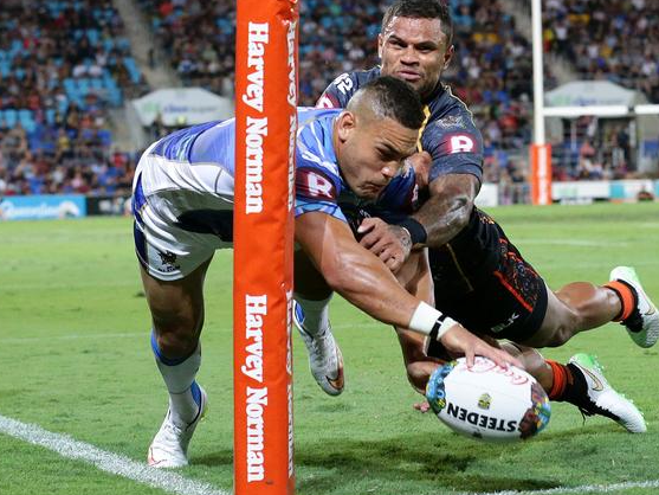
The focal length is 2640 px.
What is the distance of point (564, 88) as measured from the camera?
67.4m

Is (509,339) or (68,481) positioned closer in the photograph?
(68,481)

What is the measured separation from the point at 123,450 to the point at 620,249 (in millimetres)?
24030

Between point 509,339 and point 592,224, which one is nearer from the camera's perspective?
point 509,339

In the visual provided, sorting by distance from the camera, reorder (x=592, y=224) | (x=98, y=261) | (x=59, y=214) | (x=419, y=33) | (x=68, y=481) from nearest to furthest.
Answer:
(x=68, y=481) < (x=419, y=33) < (x=98, y=261) < (x=592, y=224) < (x=59, y=214)

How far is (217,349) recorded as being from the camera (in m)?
19.1

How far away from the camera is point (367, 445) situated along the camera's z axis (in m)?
11.8

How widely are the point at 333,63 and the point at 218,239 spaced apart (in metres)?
61.7

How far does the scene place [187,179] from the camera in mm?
10098

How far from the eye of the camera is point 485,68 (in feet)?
242

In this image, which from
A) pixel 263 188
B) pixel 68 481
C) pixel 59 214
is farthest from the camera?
pixel 59 214

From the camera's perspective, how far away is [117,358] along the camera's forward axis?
1831 cm

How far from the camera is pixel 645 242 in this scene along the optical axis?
3762cm

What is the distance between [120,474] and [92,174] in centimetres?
5612

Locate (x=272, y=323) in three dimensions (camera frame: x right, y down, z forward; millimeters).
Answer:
(-190, 255, 8822)

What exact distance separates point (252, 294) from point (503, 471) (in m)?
2.09

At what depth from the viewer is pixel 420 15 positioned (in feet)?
40.4

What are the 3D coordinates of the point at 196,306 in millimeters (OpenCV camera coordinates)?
(-565, 250, 11247)

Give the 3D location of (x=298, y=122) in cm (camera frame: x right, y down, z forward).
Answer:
(-11, -46, 979)

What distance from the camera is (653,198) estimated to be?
65.5 meters

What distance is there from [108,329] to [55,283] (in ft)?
28.6

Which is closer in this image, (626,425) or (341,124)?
(341,124)

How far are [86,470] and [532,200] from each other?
53.5 m
